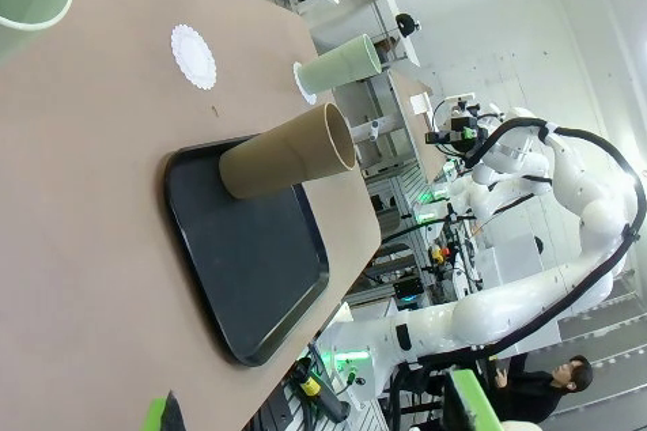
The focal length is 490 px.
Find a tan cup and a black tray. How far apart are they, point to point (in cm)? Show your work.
Tan cup: at (310, 147), depth ≈ 55.0 cm
Black tray: at (256, 253), depth ≈ 64.0 cm
Gap in the image plane ≈ 14.6 cm
Depth gap = 64.0 − 55.0 = 9.0 cm
Total distance = √(gap in the image plane² + depth gap²) = √(14.6² + 9.0²) = 17.2 cm
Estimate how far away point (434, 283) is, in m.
2.592
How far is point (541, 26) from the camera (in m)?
4.288
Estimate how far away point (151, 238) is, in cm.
46.4
